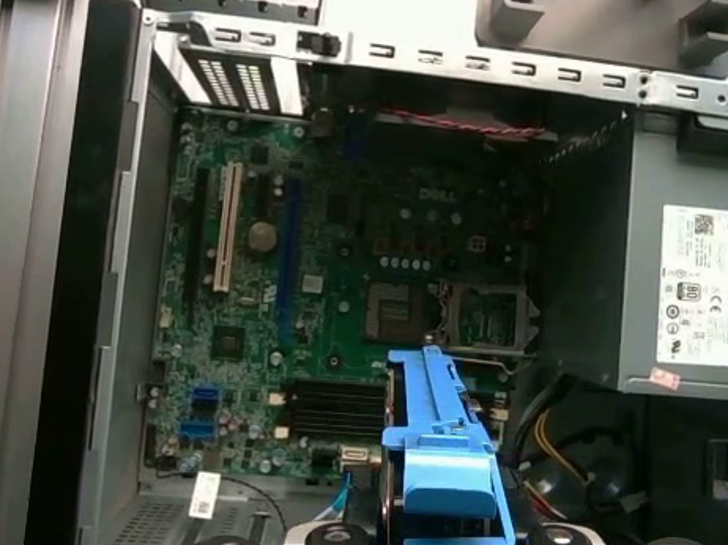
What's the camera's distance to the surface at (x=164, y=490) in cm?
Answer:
42.5
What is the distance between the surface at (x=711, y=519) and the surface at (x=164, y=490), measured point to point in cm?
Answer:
34.4
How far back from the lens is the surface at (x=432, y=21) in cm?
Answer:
45.4
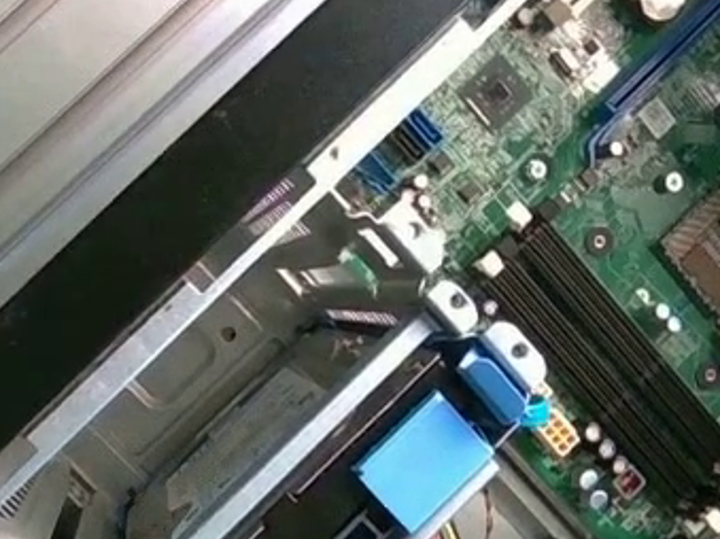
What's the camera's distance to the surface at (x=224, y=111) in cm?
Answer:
16.0
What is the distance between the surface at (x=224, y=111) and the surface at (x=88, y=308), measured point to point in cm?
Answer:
4.5
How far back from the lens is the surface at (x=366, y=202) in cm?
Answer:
32.7
